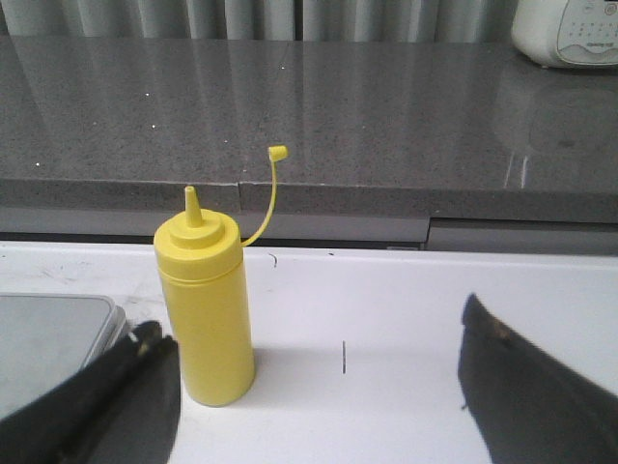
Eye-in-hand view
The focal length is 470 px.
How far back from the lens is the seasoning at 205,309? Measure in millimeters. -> 341 mm
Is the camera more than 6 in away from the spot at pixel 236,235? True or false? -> True
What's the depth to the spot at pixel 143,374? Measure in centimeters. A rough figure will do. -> 10 cm
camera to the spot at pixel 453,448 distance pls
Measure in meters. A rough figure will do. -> 0.38 m
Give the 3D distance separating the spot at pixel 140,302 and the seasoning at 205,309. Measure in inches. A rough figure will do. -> 8 in
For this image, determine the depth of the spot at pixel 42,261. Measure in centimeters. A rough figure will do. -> 57 cm
